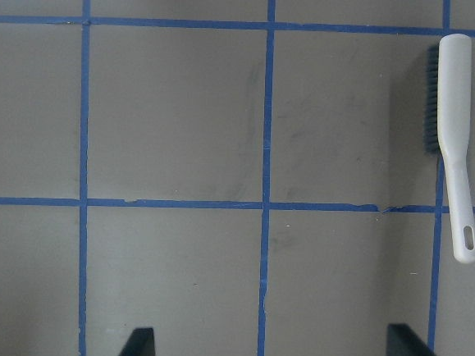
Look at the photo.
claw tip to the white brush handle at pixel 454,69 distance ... 44 cm
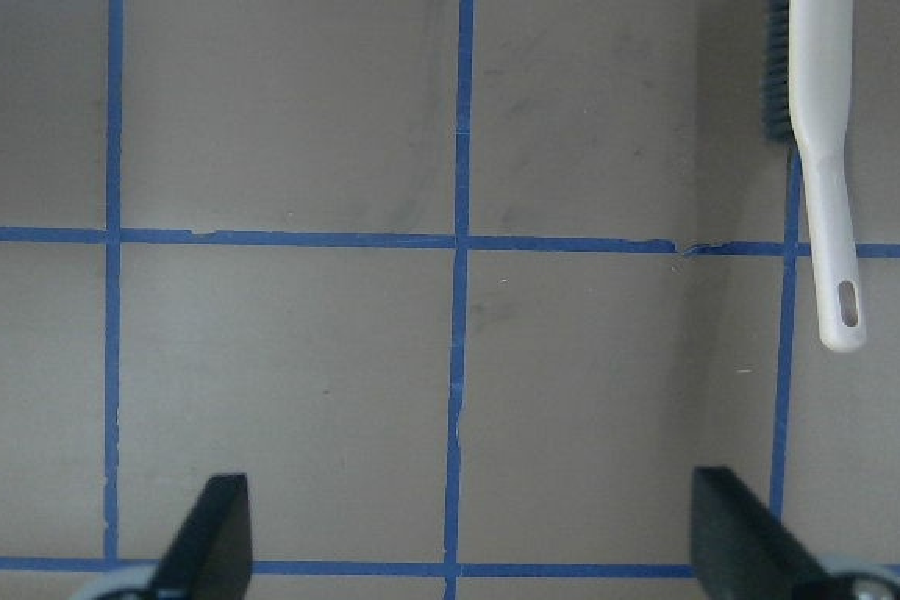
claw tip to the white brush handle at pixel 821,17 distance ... 43 cm
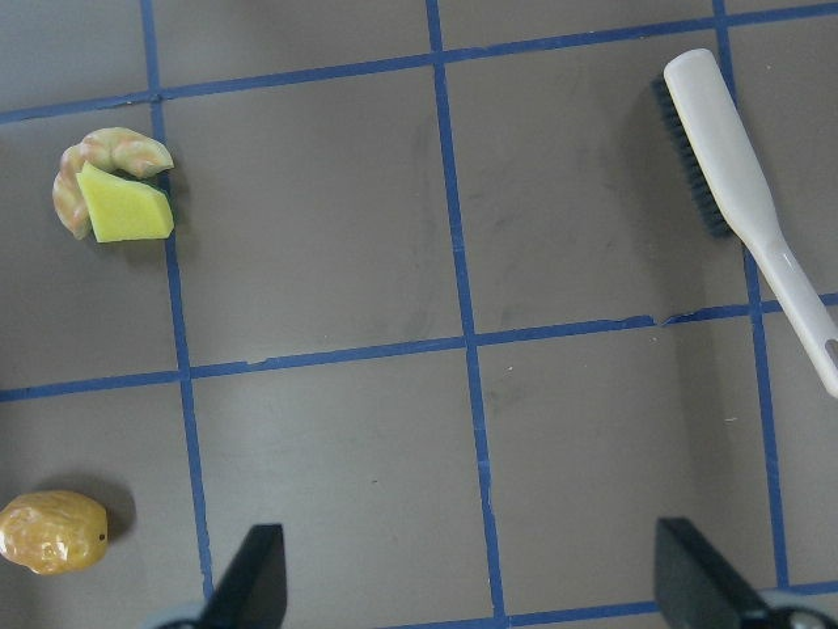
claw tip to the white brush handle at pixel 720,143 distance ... 41 cm
